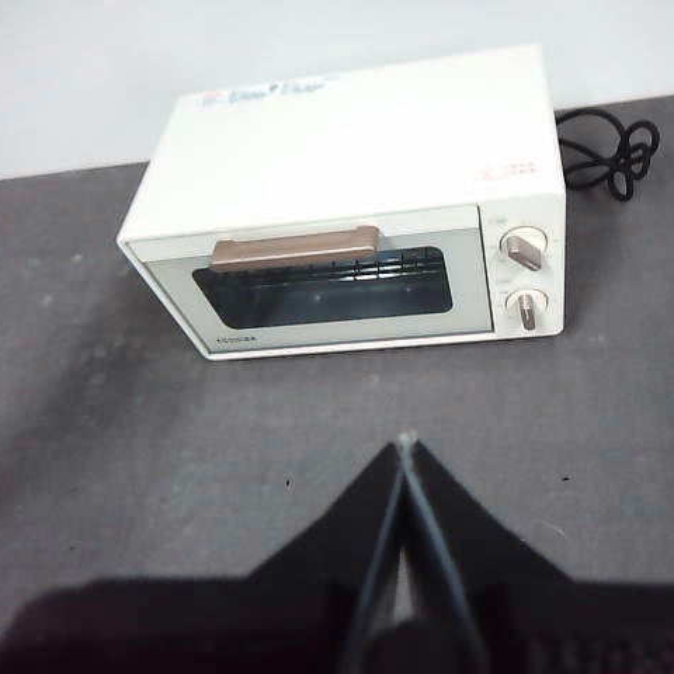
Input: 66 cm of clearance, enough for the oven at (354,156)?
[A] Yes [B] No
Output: A
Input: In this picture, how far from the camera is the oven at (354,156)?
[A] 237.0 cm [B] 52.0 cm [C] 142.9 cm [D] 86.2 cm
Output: B
